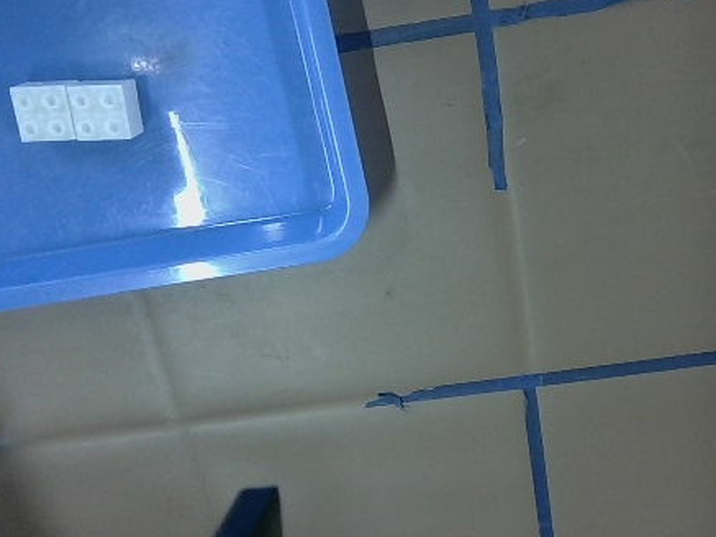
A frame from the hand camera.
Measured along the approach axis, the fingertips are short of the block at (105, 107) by 28.7 cm.
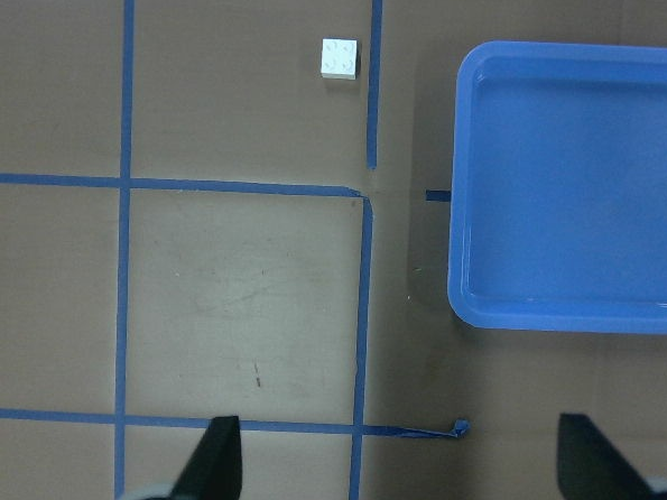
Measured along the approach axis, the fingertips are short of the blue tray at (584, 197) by 35.8 cm.
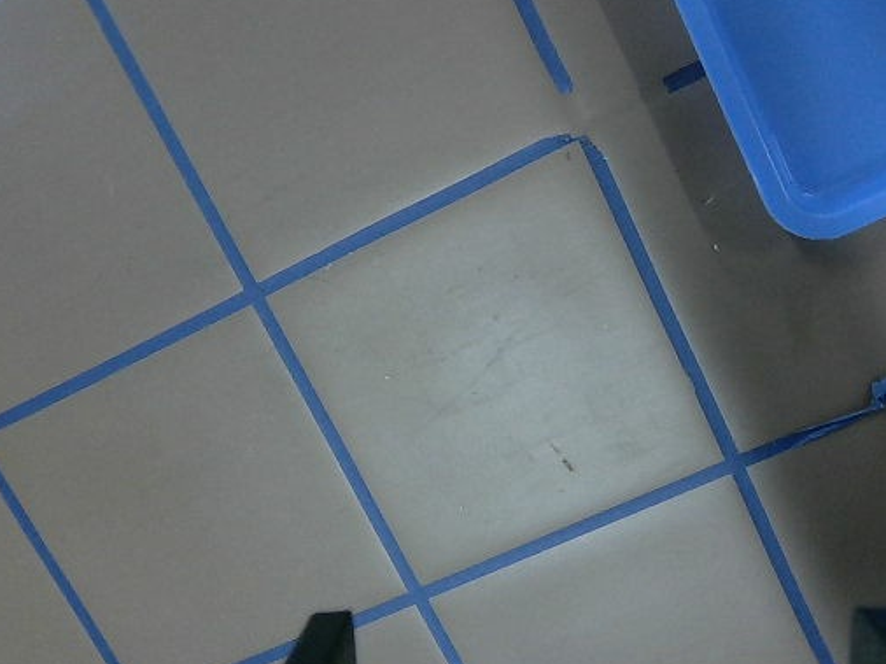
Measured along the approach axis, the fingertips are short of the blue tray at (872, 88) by 34.0 cm.
